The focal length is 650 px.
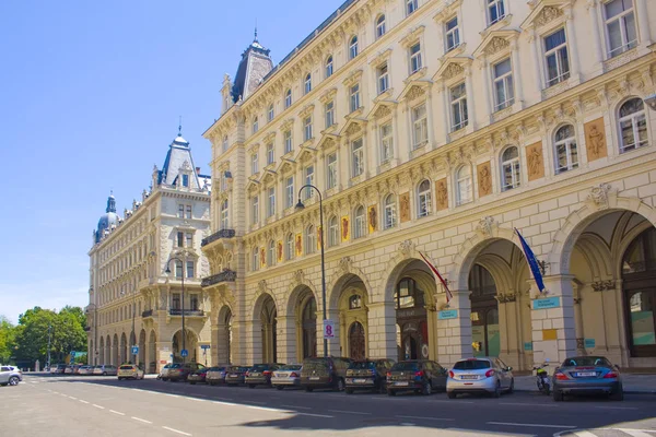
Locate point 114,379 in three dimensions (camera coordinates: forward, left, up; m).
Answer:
(58.72, 19.29, -14.55)

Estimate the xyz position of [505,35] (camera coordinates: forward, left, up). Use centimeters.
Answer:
(2745, -750, 773)

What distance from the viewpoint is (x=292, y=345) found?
43.8 meters

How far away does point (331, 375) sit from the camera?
95.2 ft

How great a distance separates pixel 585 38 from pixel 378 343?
17826 millimetres

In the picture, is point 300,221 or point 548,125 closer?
point 548,125

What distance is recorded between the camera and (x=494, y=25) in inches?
1108

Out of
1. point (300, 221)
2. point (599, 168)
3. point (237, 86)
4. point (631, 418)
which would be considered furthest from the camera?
point (237, 86)

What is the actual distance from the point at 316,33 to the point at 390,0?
814 centimetres

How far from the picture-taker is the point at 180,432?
14.4 metres

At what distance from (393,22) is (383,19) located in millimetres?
1465

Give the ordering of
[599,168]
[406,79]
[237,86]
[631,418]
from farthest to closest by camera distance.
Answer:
[237,86] → [406,79] → [599,168] → [631,418]

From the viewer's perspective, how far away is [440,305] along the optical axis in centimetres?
3003

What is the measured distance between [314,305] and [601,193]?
26.8 meters

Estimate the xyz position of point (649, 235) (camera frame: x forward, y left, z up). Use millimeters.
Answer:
(27578, -13646, -718)

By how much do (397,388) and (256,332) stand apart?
25.5 meters

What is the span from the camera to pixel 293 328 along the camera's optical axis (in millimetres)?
43688

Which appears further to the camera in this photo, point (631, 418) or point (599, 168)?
point (599, 168)

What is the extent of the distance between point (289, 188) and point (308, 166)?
316cm

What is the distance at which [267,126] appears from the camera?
48.3 m

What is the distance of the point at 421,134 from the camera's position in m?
32.4

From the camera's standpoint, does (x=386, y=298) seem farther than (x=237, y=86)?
No

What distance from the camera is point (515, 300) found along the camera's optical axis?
3378 centimetres
